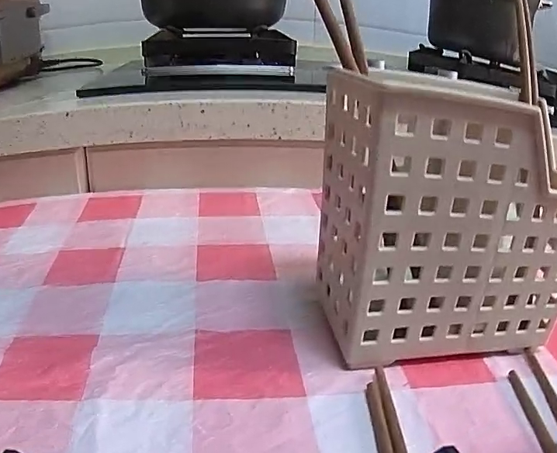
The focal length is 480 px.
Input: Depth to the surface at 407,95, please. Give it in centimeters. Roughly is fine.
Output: 19 cm
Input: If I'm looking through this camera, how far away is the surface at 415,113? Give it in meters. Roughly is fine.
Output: 0.19 m
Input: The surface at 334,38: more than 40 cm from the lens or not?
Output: nope
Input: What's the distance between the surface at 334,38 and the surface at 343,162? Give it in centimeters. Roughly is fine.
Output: 6 cm
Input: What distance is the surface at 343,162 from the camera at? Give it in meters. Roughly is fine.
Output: 0.24 m
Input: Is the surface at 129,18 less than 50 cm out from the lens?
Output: nope
